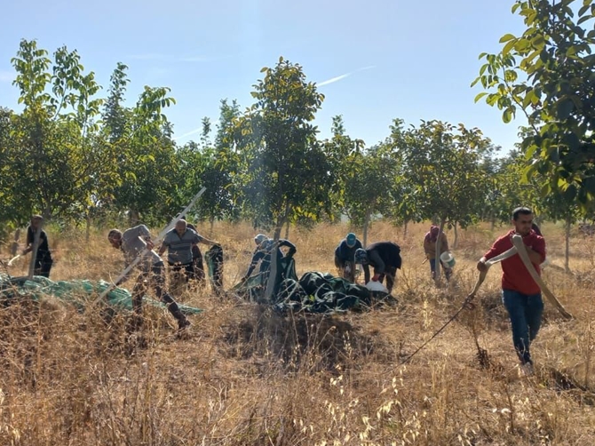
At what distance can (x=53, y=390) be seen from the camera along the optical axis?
120 inches

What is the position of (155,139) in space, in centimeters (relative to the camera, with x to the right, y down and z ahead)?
(-383, -227, 1721)

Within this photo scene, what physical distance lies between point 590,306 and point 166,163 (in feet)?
43.1

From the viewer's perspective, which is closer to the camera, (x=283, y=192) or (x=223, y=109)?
(x=283, y=192)

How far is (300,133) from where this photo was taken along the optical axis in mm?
9648

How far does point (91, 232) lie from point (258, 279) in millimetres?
12522

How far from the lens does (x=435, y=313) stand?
28.8ft

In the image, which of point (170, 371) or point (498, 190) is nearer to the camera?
point (170, 371)

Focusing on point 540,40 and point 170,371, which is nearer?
point 170,371

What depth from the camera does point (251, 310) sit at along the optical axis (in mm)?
8078

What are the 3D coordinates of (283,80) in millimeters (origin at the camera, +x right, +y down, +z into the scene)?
(-222, -2076, 9556)

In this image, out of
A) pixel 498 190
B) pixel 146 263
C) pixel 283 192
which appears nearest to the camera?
pixel 146 263

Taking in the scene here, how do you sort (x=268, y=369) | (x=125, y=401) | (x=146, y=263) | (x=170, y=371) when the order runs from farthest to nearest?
(x=146, y=263)
(x=268, y=369)
(x=170, y=371)
(x=125, y=401)

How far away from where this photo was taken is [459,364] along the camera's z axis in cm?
559

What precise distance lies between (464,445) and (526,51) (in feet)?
8.00

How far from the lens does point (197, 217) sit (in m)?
21.8

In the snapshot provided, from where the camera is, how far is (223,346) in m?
6.45

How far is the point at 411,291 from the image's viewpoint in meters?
10.2

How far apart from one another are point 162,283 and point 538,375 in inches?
119

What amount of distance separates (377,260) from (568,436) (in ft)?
21.2

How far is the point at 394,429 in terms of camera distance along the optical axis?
356cm

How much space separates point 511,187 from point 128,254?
1291cm

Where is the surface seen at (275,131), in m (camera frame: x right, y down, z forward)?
(-0.34, -1.34, 9.60)
